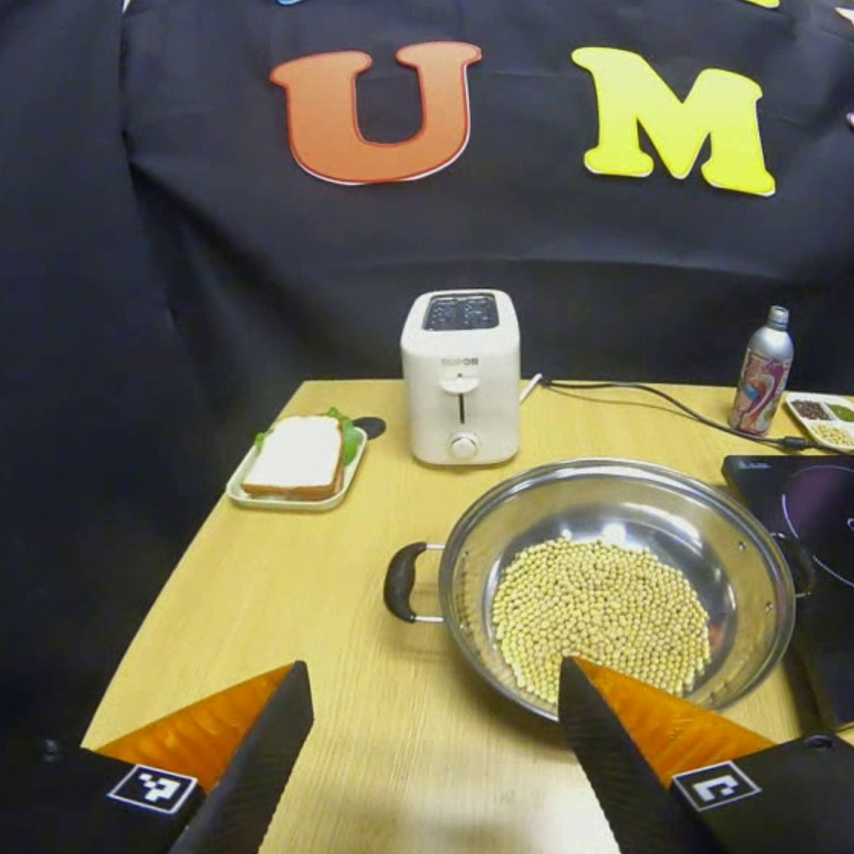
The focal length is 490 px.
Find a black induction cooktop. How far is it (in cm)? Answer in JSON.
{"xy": [836, 491], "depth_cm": 37.1}
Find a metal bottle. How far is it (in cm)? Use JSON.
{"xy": [769, 353], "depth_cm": 46.3}
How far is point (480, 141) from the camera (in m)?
0.55
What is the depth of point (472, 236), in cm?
64.7
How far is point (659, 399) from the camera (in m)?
0.62
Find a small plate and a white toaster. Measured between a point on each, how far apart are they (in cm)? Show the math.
Small plate: pixel (252, 501), depth: about 46.9 cm
White toaster: pixel (463, 330), depth: about 46.7 cm
Gap in the image plane: about 28.8 cm
Depth gap = 46.9 - 46.7 = 0.2 cm
Distance = sqrt(gap in the image plane^2 + depth gap^2) = sqrt(28.8^2 + 0.2^2) = 28.8 cm
